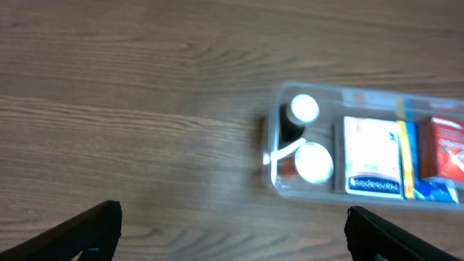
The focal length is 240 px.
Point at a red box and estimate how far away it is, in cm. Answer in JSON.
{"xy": [440, 130], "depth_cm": 31.7}
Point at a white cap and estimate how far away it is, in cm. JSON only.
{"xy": [313, 159], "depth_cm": 21.4}
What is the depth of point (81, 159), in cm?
32.8
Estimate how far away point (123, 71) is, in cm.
36.3
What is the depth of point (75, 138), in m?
0.333
